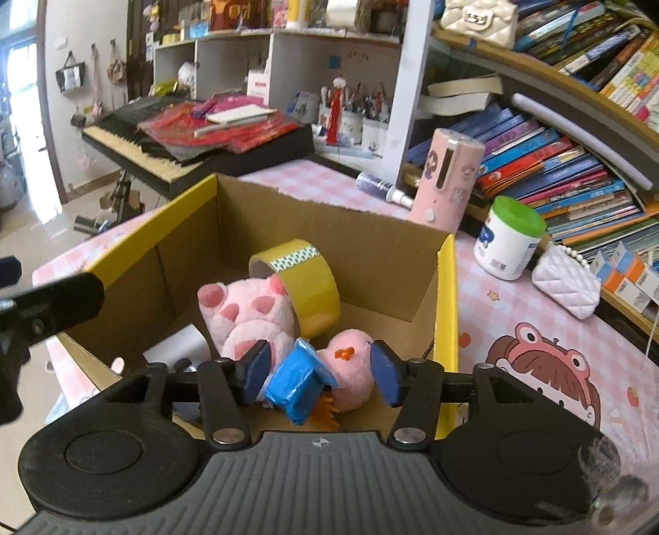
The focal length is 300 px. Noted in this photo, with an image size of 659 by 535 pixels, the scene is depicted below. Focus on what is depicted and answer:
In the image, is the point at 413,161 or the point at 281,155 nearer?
the point at 413,161

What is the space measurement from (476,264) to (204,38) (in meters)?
1.047

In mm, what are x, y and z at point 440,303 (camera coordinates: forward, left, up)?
(206, -87, -21)

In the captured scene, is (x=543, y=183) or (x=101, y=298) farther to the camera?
(x=543, y=183)

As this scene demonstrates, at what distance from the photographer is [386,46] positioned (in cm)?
65.1

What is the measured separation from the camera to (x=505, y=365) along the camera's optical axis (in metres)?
0.290

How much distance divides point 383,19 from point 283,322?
0.632m

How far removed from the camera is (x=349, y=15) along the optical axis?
1.268 feet

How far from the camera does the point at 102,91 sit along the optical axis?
1.624 m

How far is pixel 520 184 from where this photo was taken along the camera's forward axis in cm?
46.6

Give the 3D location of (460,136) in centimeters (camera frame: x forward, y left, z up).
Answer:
(39.4, -21.5, 20.6)

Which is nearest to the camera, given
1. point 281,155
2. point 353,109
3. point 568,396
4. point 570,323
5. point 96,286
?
point 96,286

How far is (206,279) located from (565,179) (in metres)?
0.596

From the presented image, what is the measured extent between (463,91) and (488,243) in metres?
0.279

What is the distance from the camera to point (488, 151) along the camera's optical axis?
1.575ft

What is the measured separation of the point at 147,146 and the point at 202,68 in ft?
1.725

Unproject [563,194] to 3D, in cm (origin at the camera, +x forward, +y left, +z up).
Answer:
(41.2, -44.4, 14.3)

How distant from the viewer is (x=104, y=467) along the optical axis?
0.126ft

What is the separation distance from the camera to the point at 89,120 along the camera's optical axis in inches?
64.13

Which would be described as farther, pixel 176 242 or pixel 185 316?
pixel 185 316

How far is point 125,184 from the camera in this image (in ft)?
3.707

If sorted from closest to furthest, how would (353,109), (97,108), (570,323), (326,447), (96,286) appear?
(326,447)
(96,286)
(570,323)
(353,109)
(97,108)

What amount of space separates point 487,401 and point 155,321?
0.907 ft
